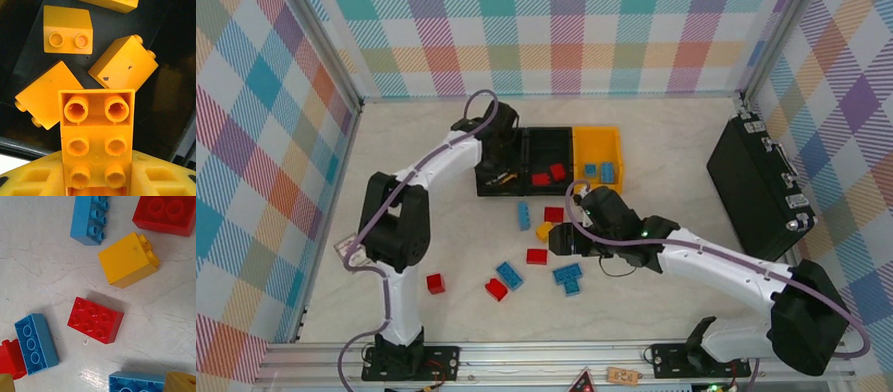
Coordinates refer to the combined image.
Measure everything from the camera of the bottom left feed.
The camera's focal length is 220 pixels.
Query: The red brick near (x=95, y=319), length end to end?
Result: 0.051 meters.
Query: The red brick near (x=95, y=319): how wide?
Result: 0.033 meters.
